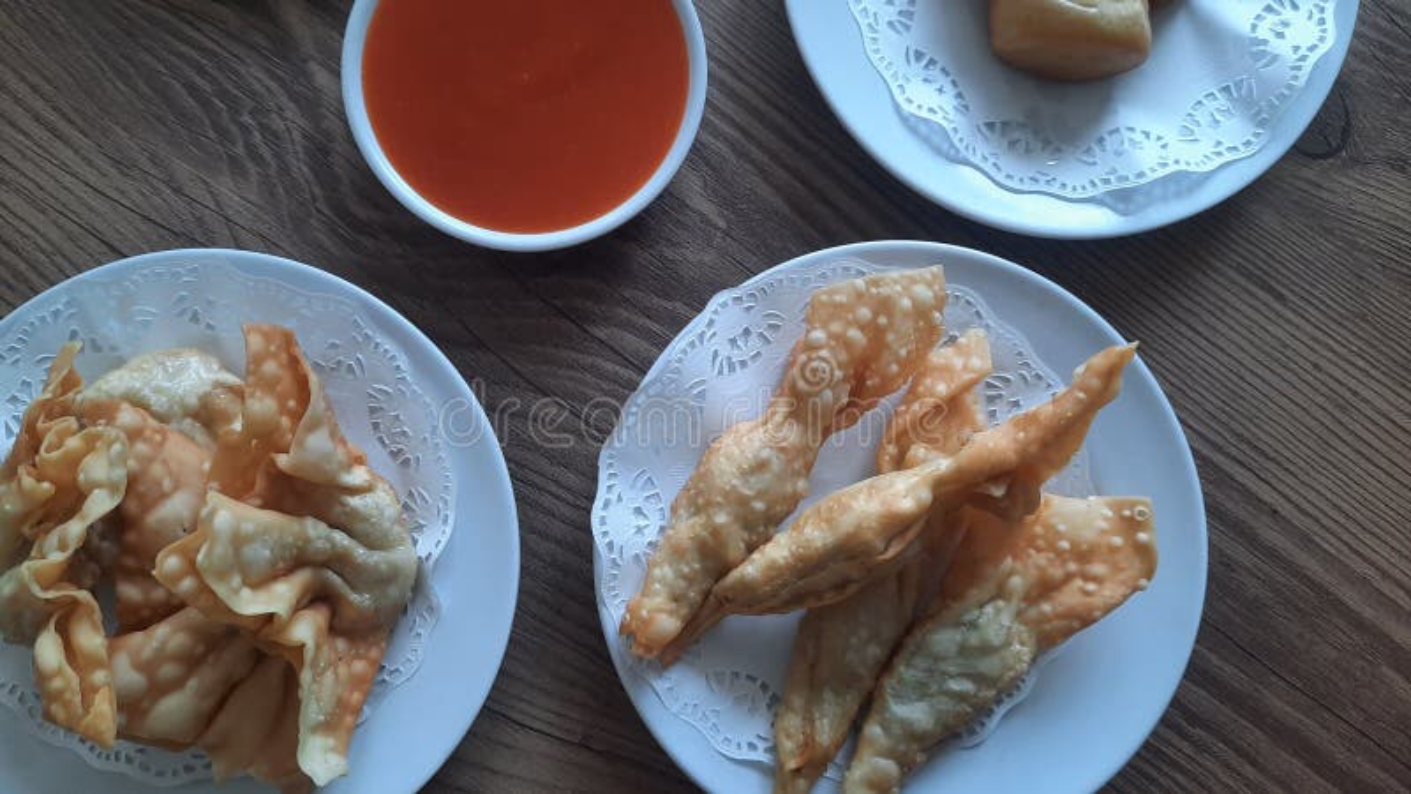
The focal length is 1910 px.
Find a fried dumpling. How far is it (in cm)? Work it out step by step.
Pixel: (912, 498)
Opposite edges: (686, 632), (1131, 357)
Size in pixels = √((1131 − 686)² + (632 − 357)²) = 523 px
Real size ≈ 13.6 cm
Distance from the camera = focal length × real size ÷ size in pixels = 1910 × 13.6 ÷ 523 = 49.7 cm
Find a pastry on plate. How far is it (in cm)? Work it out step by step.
Pixel: (785, 440)
Opposite edges: (630, 634), (933, 267)
Size in pixels = √((933 − 630)² + (634 − 267)²) = 476 px
Real size ≈ 12.9 cm
Distance from the camera = focal length × real size ÷ size in pixels = 1910 × 12.9 ÷ 476 = 51.8 cm
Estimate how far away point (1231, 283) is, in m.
0.570
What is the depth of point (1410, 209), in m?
0.576
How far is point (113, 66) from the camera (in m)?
0.553
